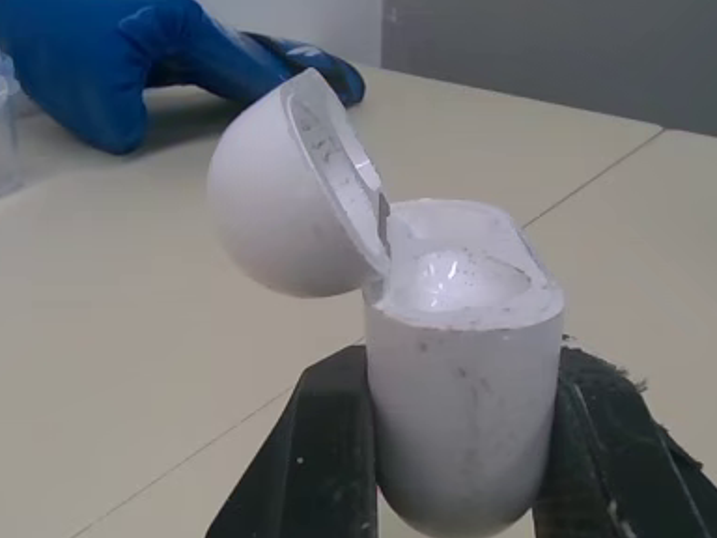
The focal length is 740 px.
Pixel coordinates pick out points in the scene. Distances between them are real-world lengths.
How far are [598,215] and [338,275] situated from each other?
430 millimetres

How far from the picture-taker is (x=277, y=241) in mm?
74

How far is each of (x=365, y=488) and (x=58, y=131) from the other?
1.907 ft

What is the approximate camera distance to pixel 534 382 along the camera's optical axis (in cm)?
7.2

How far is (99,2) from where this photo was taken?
494mm

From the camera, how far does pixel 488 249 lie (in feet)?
0.267

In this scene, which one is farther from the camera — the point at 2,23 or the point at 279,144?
the point at 2,23

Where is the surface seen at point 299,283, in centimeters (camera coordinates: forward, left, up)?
(7.8, 0.6, -0.2)

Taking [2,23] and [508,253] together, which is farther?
[2,23]

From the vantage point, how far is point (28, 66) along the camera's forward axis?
21.15 inches

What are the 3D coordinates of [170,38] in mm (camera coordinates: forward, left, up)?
(515, 128, 157)

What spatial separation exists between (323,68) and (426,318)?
0.614 meters

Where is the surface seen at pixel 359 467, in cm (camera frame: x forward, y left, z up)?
(6.5, 0.0, -1.8)

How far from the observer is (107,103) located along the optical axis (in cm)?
50.9

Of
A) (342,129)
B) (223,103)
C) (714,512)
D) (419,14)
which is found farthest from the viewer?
(419,14)

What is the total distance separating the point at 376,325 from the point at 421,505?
0.020m

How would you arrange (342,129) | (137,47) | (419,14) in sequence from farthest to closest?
(419,14), (137,47), (342,129)

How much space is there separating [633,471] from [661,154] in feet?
2.000

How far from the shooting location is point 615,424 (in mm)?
70

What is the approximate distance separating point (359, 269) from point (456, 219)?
0.019 m

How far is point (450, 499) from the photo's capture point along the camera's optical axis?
7.5 centimetres

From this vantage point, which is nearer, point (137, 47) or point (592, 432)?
point (592, 432)

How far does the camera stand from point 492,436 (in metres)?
0.072
